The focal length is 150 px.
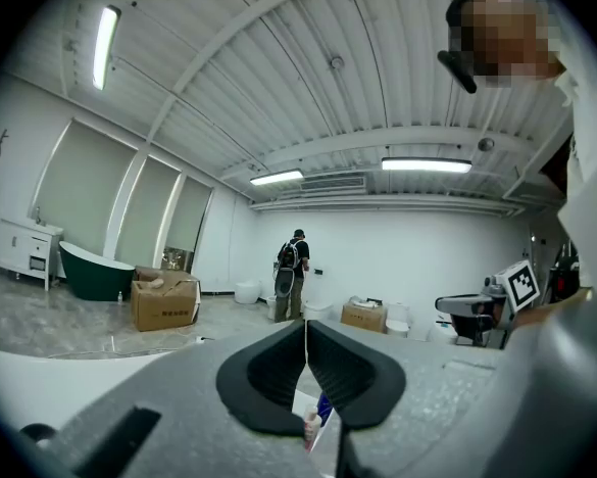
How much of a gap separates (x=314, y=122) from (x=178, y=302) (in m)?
2.92

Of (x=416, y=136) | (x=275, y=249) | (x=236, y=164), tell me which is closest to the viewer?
(x=416, y=136)

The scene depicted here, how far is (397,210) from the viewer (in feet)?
9.23

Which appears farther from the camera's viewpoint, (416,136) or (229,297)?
(229,297)

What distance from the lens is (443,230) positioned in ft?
7.49

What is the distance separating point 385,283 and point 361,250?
0.80 metres

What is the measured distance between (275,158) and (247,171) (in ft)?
2.12

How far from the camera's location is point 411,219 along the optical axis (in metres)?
2.64

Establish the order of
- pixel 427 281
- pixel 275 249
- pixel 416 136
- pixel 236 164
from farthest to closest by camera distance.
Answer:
pixel 275 249
pixel 236 164
pixel 427 281
pixel 416 136

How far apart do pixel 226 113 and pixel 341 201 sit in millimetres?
2498

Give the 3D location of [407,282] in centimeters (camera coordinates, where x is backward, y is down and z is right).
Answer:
(-241.8, 79.6, 202.0)

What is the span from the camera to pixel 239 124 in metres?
1.92

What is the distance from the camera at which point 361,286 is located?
9.215 feet

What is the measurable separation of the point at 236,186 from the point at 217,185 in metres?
0.47

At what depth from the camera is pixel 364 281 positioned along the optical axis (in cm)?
280.6

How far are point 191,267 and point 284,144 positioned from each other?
10.724 feet

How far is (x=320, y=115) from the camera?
1.63 m

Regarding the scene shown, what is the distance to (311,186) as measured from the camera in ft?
9.78

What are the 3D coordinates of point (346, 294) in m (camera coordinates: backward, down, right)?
(-2.902, 1.121, 0.962)

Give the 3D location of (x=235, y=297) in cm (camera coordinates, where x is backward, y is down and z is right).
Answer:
(-345.0, 140.9, -153.9)

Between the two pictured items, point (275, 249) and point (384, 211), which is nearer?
point (384, 211)

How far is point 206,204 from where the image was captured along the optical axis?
343.1 centimetres

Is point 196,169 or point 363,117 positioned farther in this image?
point 196,169
